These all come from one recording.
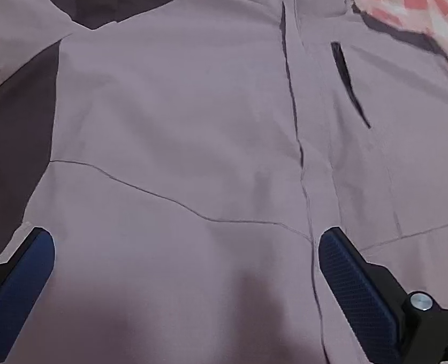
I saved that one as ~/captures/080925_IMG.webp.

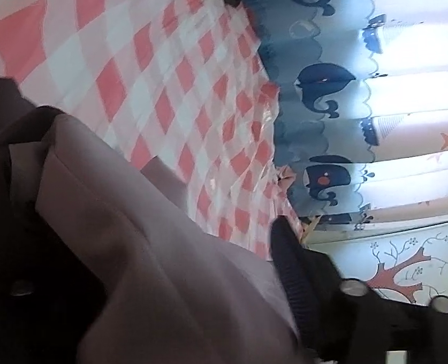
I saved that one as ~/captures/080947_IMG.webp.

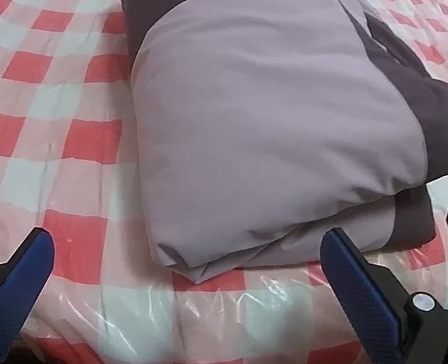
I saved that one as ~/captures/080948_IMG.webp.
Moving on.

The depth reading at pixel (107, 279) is 0.248 m.
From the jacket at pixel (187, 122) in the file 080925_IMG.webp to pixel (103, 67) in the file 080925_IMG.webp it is 0.087 m.
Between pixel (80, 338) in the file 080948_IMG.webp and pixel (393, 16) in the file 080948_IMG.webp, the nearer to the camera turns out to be pixel (80, 338) in the file 080948_IMG.webp.
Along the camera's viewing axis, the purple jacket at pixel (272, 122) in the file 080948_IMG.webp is 0.219 m out.
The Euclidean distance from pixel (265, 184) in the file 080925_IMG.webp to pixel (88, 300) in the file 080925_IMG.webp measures 0.132 m.
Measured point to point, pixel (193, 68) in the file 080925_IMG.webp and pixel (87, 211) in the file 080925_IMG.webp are 0.163 m apart.
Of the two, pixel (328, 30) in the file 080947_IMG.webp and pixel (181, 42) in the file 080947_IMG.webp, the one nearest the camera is pixel (181, 42) in the file 080947_IMG.webp.
